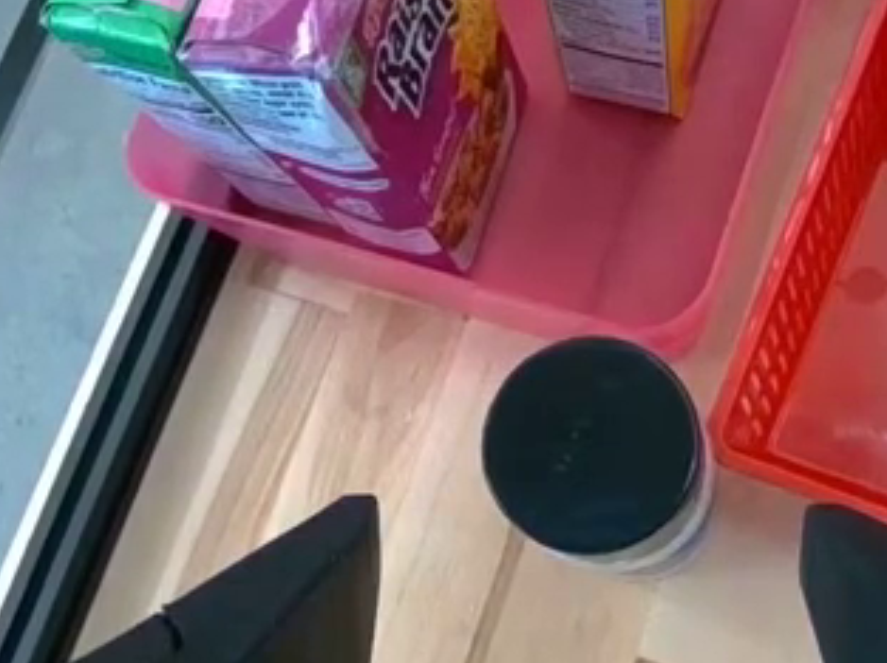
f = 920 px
- How wide should I open the fingers to get around the black-lidded jar? Report lengths in inches.
- 1.8 inches.
- What's the camera's distance to the black-lidded jar? Report lengths in inches.
- 7.2 inches.
